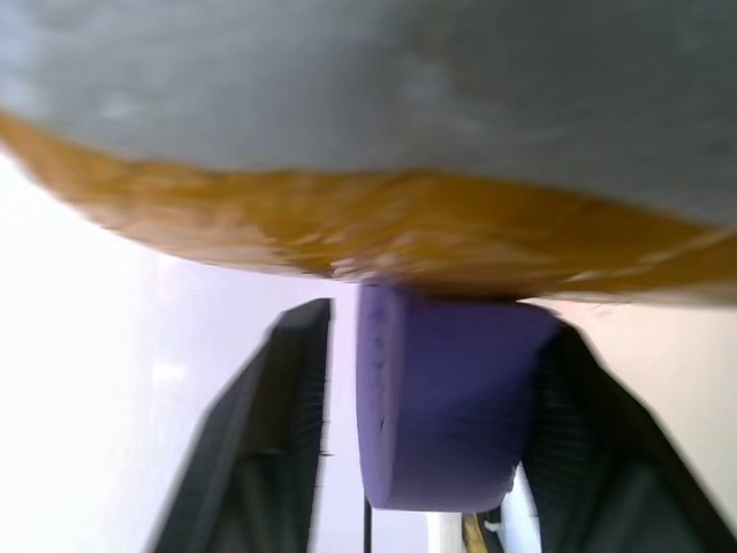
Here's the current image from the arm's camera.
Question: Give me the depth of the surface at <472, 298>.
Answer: 7.7 cm

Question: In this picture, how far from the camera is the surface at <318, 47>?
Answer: 4.7 cm

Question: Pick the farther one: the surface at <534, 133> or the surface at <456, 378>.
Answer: The surface at <456, 378>

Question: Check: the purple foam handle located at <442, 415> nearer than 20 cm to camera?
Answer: Yep

